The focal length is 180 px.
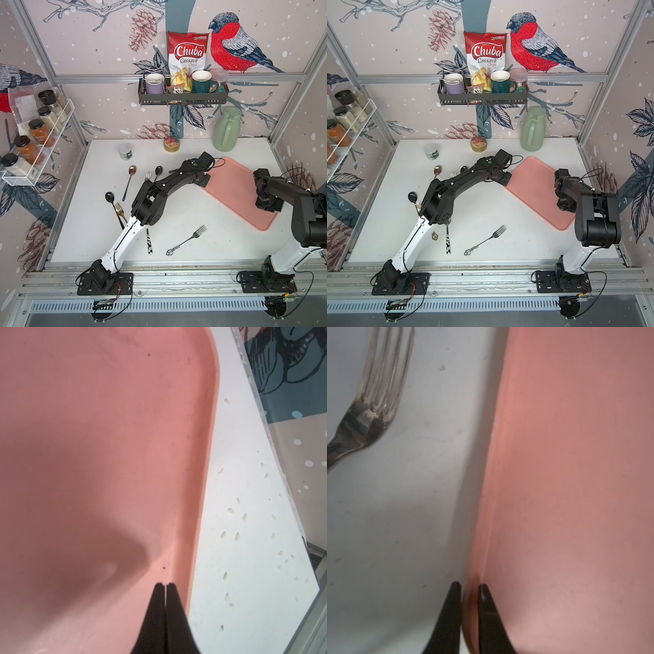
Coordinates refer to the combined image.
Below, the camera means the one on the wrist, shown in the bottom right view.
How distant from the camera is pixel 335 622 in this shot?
0.090 m

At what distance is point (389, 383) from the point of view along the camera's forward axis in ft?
0.319

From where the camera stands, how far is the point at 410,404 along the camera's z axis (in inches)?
3.87

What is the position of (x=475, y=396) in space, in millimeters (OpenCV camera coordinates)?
(-9, -50, 102)

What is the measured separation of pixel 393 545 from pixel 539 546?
79 mm

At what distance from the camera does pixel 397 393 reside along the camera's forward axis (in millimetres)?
98

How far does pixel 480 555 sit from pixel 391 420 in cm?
8.5

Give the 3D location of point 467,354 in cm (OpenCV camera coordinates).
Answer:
(-1.4, -7.2, 10.2)

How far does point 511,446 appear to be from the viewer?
0.331ft

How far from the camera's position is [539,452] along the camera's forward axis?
0.102 metres

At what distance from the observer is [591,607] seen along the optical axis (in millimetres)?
103

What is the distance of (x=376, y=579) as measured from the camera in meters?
0.093

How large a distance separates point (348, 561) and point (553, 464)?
121mm

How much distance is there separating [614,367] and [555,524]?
8.9 centimetres

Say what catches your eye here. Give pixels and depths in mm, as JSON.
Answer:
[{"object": "tray", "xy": [608, 469], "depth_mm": 107}, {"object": "fork", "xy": [371, 412], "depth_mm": 96}]
